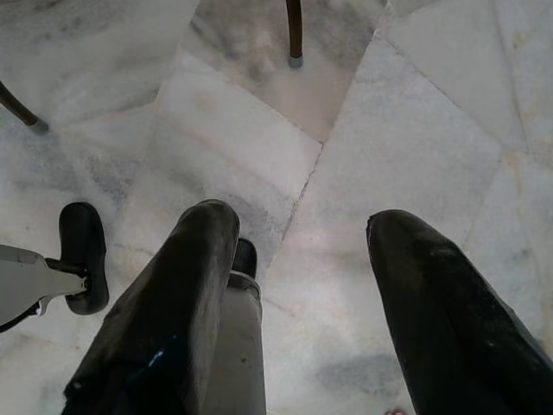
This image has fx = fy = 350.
> Find the depth of pixel (85,175).
25.1 inches
> Find the depth of pixel (282,79).
25.7 inches
> Find the depth of pixel (535,278).
27.3 inches
> Find the depth of pixel (384,113).
26.2 inches
> Find the depth of pixel (16,284).
17.0 inches
